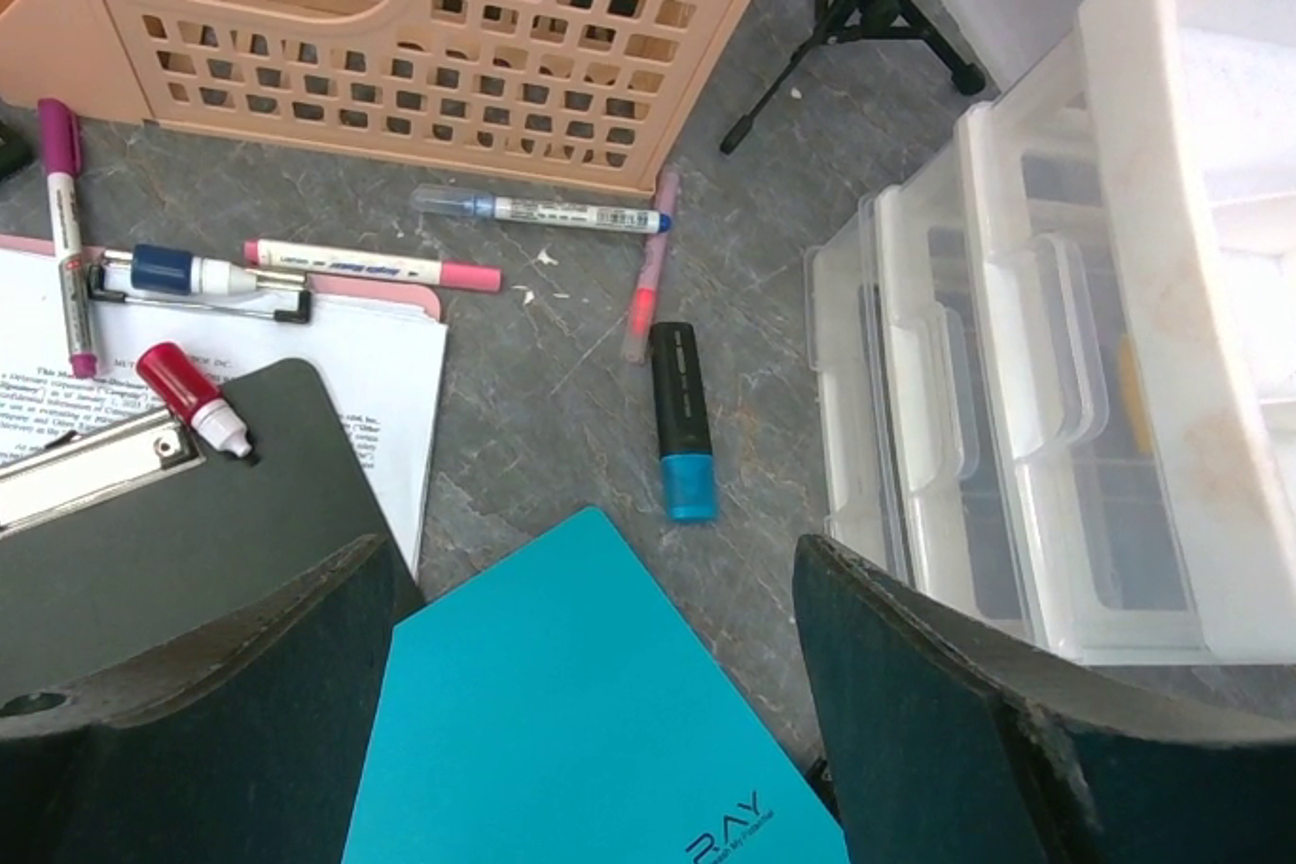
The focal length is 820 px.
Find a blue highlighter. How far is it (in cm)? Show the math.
Position in the image: (675, 364)
Edges: (670, 323), (694, 521)
Apparent size = √((694 − 670)² + (521 − 323)²) = 199 px
Real size ≈ 10.5 cm
Depth = focal length × real size / apparent size = 820 × 10.5 / 199 = 43.3 cm
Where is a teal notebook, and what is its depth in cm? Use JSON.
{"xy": [580, 781], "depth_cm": 34.3}
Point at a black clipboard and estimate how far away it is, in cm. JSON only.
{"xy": [6, 582], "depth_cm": 33.3}
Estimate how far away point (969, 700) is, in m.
0.078
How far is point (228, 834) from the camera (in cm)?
8.2
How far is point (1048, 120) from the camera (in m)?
0.311
